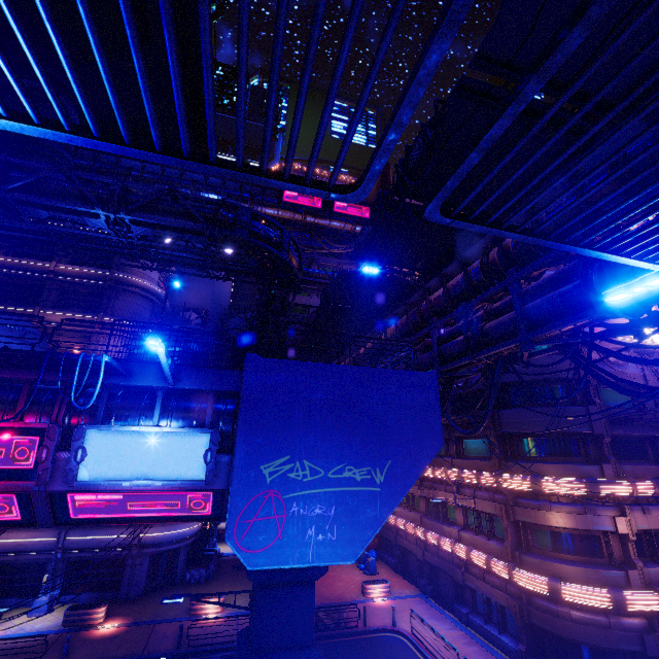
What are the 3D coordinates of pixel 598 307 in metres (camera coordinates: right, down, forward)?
(6.88, -0.57, 8.41)

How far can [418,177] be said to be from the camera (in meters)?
10.8

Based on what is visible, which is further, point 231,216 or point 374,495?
point 231,216

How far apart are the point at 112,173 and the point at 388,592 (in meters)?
55.4

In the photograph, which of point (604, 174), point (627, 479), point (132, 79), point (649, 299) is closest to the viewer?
point (649, 299)

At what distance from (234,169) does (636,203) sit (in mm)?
9975

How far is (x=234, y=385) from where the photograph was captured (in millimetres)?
10781

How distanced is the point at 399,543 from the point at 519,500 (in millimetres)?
15968

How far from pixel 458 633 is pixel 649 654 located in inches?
376

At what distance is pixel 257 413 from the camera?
34.8 ft

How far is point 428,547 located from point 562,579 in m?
12.0

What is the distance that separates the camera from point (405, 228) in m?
13.4

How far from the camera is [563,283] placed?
10.8 metres

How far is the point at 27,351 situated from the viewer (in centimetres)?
766

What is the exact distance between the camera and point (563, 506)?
56.9 ft

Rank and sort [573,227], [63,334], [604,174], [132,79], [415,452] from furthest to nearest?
[132,79]
[63,334]
[415,452]
[573,227]
[604,174]

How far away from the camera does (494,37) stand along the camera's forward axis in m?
7.12

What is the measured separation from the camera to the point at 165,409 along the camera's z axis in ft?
33.9

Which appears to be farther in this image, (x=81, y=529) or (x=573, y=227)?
(x=81, y=529)

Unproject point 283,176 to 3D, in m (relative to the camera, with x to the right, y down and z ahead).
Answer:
(-0.33, -1.10, 2.38)

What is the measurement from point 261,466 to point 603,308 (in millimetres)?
10368

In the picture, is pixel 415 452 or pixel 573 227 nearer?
pixel 573 227

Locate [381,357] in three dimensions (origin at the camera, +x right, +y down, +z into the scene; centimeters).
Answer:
(336, 183, 2128)
